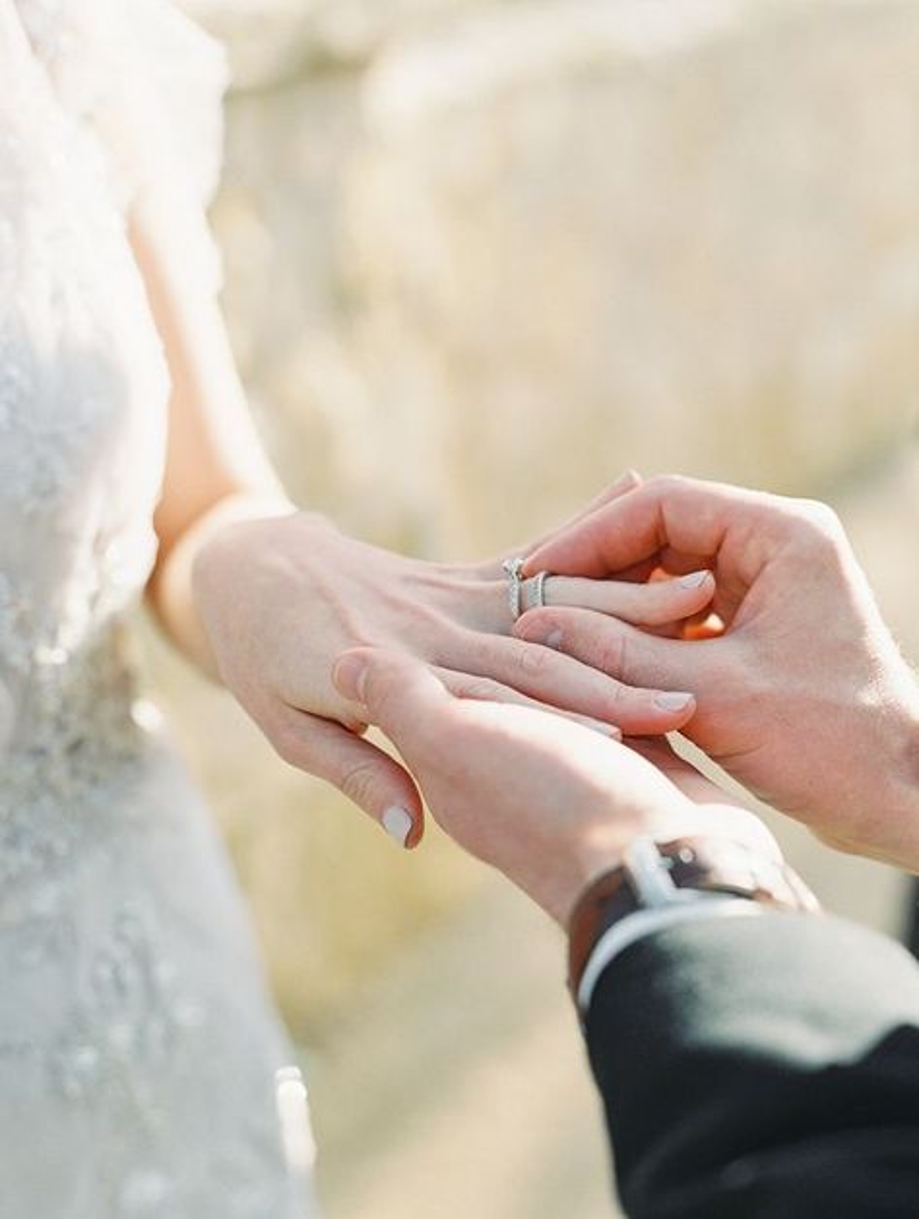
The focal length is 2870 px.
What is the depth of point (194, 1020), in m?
1.17
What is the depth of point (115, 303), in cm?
110.5
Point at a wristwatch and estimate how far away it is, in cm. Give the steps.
Location: (677, 888)
Edge pixels: (572, 913), (784, 863)
Apparent size = √((784 - 572)² + (913 - 863)²) = 218 px
True size ≈ 6.6 cm
Distance = focal length · true size / apparent size = 2870 · 6.6 / 218 = 86.9 cm
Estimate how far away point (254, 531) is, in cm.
114.3
